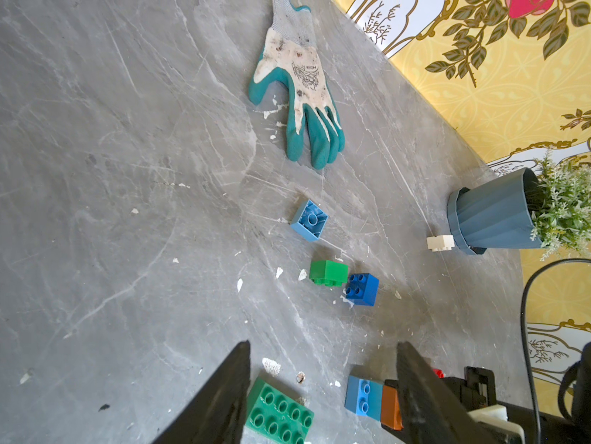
Of pixel (190, 323) and pixel (587, 326), the shallower in depth is pixel (190, 323).
distance from pixel (424, 265) to pixel (190, 323) is roughly 35.8 cm
Seen from the camera, of pixel (424, 265) and pixel (490, 170) the further one is pixel (490, 170).
The distance separating pixel (490, 170) and pixel (200, 91) is roughly 73.9 cm.
In this image, the depth of pixel (85, 218) is roughly 20.4 cm.
Measured from the camera, pixel (200, 91) is 26.5 cm away.
